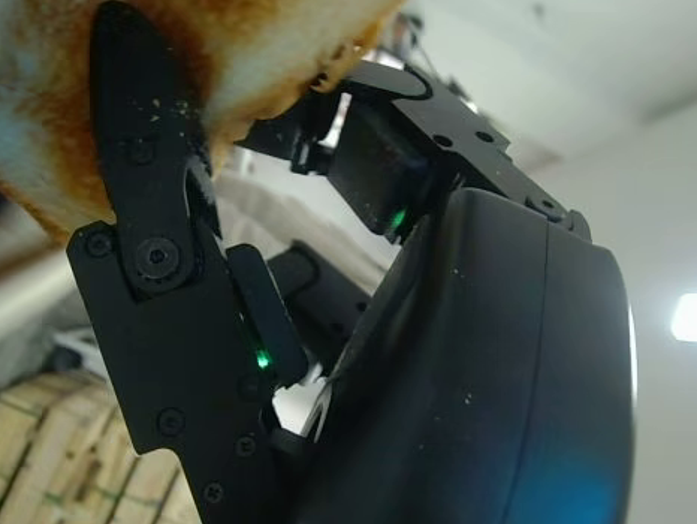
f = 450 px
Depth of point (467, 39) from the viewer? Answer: 3239 millimeters
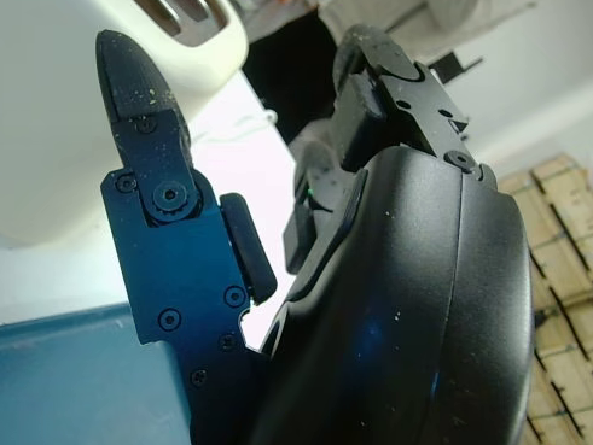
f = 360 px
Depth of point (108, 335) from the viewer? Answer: 218 millimeters
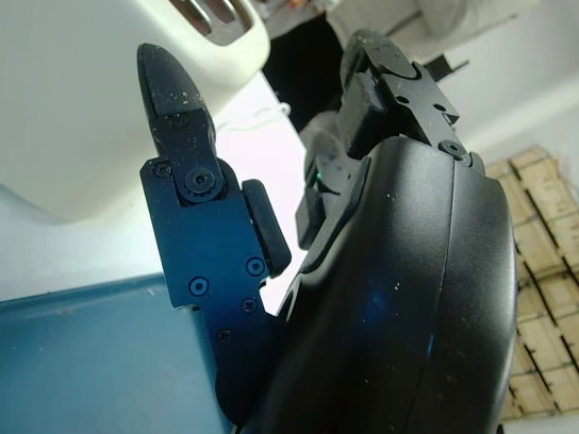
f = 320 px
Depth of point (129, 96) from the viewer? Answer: 144 millimeters
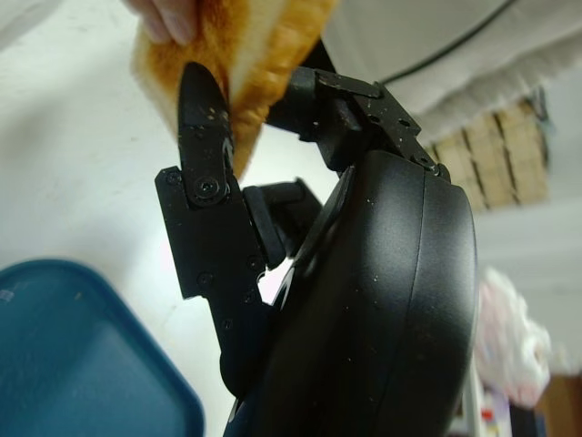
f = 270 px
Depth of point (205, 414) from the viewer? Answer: 187 millimeters
